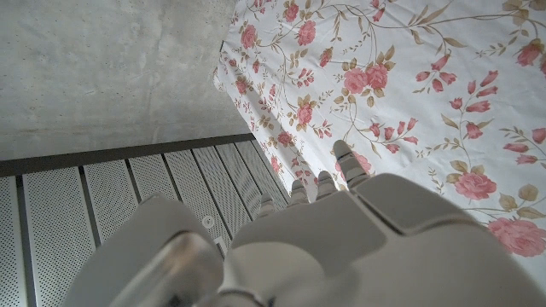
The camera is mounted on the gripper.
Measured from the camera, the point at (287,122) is 638mm away.
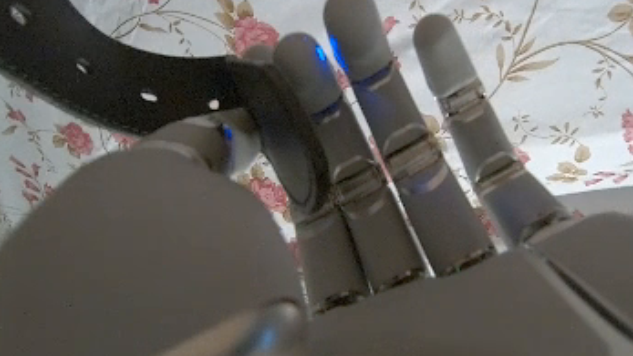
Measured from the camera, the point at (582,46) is 375mm away.
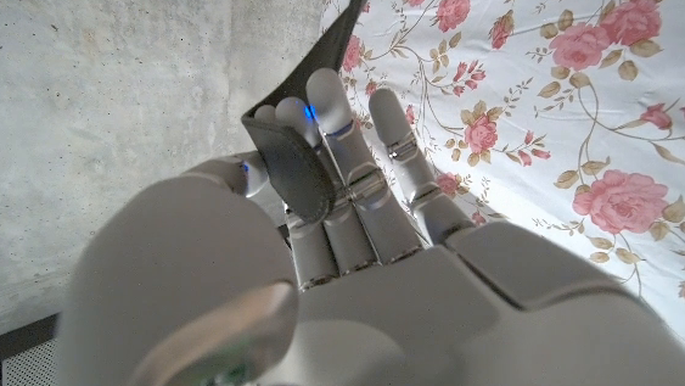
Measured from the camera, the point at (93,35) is 568mm away.
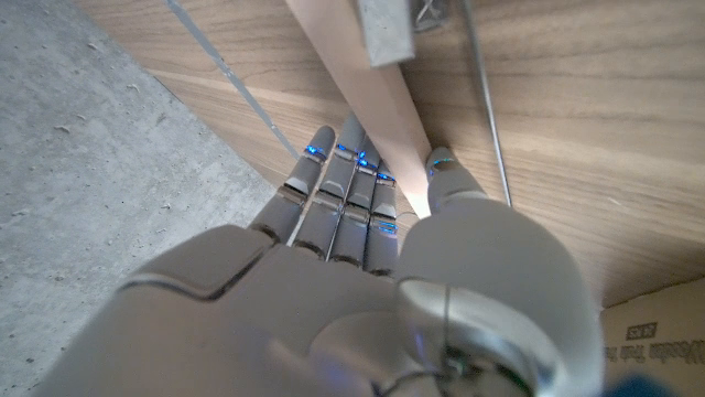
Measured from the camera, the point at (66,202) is 408mm away.
